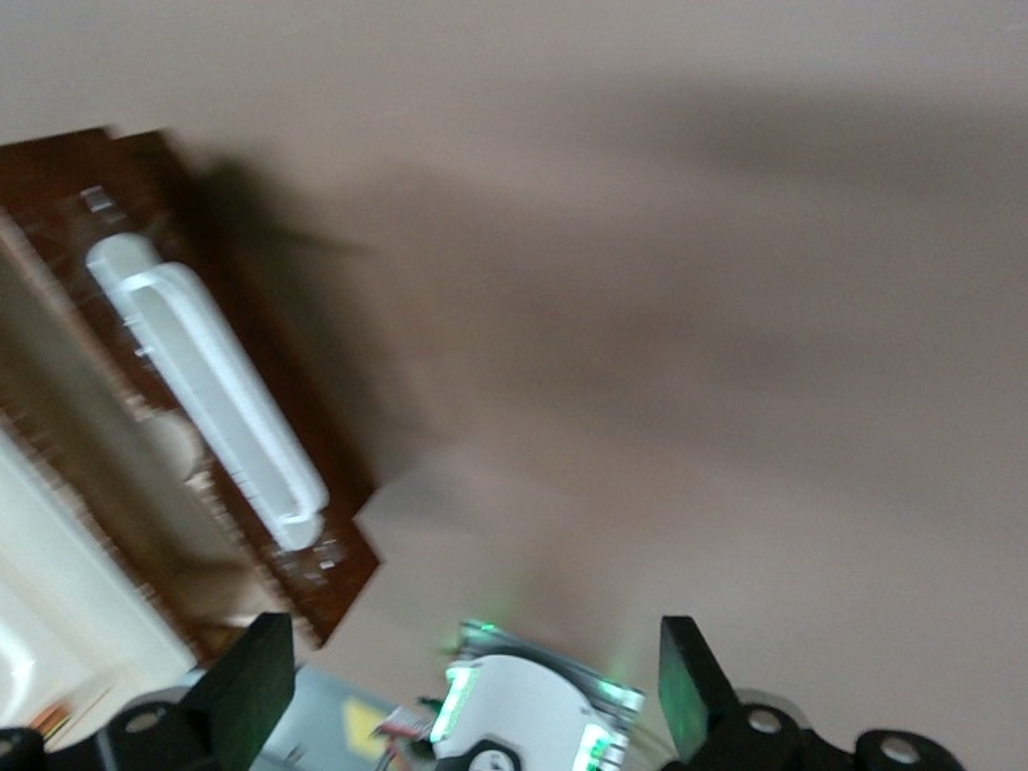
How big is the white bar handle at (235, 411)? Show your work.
Real size ≈ 21.7 cm
Opposite edges: (117, 234), (319, 536)
Apparent size = √((319 − 117)² + (536 − 234)²) = 363 px
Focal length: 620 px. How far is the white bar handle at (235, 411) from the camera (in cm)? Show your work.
Distance from the camera = focal length × real size ÷ apparent size = 620 × 21.7 ÷ 363 = 37.1 cm
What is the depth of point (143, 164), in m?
0.445
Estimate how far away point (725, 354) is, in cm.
39.1
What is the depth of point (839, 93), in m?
0.292
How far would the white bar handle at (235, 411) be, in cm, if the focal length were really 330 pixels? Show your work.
Distance from the camera = focal length × real size ÷ apparent size = 330 × 21.7 ÷ 363 = 19.7 cm
